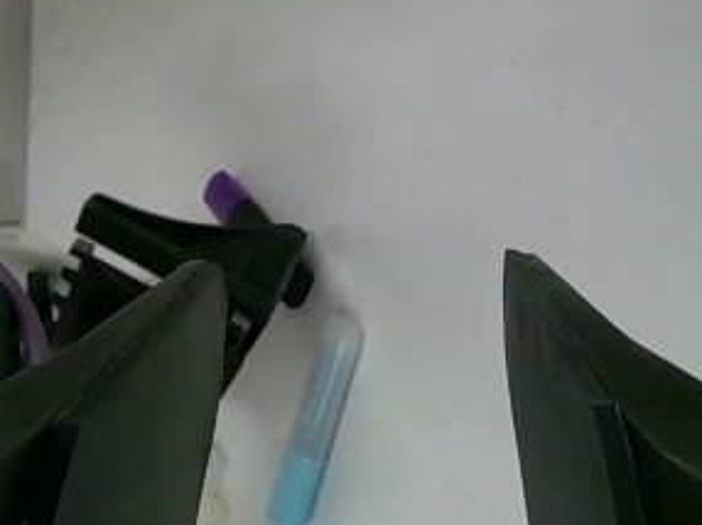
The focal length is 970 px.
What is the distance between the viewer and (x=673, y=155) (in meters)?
0.354

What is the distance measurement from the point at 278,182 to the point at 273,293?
10.3cm

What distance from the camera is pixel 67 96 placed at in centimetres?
79.5

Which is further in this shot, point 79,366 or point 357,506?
point 357,506

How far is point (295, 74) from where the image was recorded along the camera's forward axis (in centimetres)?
54.4

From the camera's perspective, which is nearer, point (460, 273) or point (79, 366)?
point (79, 366)

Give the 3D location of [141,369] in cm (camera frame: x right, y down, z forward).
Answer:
(-2.2, 1.1, 10.4)

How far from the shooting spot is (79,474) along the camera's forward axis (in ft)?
0.281

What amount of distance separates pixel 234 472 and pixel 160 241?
187 mm

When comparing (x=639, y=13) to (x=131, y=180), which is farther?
(x=131, y=180)

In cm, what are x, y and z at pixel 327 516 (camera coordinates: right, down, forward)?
(-1.1, 12.9, 51.5)

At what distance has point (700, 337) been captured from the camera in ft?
1.136

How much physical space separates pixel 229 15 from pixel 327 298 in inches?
7.97

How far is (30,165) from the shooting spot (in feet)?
2.793

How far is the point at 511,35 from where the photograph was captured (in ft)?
1.369

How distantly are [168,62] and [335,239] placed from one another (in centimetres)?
22.8

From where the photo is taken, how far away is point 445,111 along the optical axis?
0.449 metres

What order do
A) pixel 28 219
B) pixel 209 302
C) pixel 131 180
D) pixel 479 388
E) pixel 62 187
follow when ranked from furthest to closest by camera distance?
pixel 28 219 > pixel 62 187 > pixel 131 180 > pixel 479 388 > pixel 209 302

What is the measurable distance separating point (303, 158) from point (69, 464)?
45.9 cm

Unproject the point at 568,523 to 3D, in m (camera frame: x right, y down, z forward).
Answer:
(0.021, 0.025, 0.095)

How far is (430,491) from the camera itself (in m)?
0.456

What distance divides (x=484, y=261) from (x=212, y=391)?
0.299 meters

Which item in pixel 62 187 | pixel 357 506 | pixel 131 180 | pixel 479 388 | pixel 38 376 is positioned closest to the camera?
pixel 38 376
